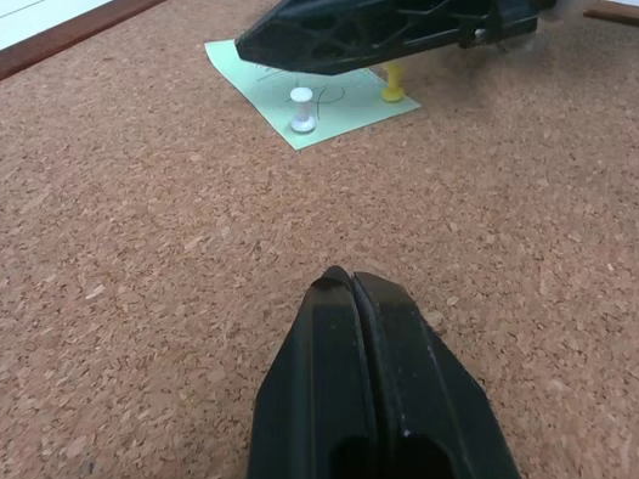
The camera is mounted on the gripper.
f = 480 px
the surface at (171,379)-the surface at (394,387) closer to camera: surface at (394,387)
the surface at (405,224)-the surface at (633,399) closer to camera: surface at (633,399)
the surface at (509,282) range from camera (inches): 4
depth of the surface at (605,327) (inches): 4
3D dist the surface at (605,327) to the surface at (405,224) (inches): 2
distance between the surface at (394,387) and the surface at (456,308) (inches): 2
